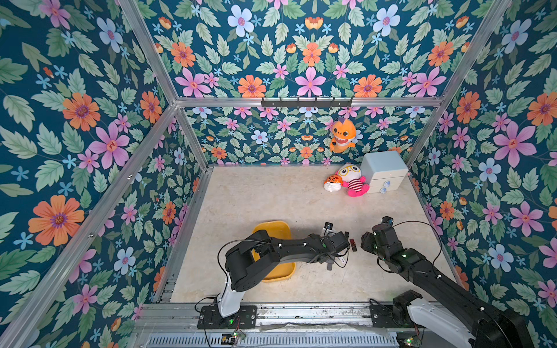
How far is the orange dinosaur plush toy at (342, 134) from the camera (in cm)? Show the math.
Opposite edges: (342, 117), (342, 151)
Physical size: about 16.7 cm
Size in pixels = 151 - 117 = 34 px
Focal length: about 210 px
Distance = focal length * physical size / size in pixels = 210 * 16.7 / 34 = 103.1 cm
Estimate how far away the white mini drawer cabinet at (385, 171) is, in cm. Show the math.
Opposite edges: (379, 151), (391, 191)
Physical size: about 21.0 cm
Size in pixels = sqrt((391 - 379)^2 + (191 - 151)^2) = 42 px
Distance = focal length * physical size / size in pixels = 210 * 21.0 / 42 = 105.0 cm
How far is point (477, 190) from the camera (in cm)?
80.1
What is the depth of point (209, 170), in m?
1.244
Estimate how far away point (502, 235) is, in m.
0.709
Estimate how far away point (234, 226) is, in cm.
99.1
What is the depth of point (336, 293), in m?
0.807
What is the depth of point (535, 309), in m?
0.610
